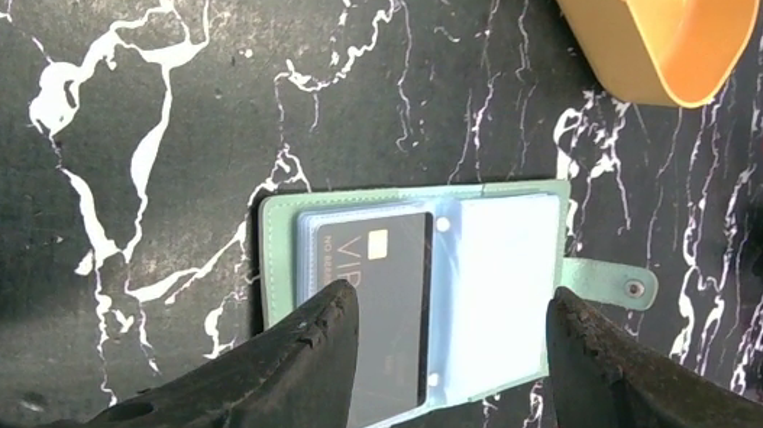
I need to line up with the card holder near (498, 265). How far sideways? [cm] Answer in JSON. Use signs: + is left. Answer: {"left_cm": -2.0}
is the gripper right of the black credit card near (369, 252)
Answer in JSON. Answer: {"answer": true}
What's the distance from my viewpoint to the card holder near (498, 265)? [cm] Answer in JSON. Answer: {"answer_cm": 28.6}
